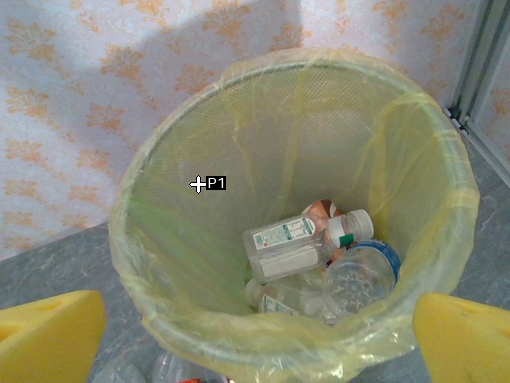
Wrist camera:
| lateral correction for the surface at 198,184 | left |
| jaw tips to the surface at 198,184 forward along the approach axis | 251 mm |
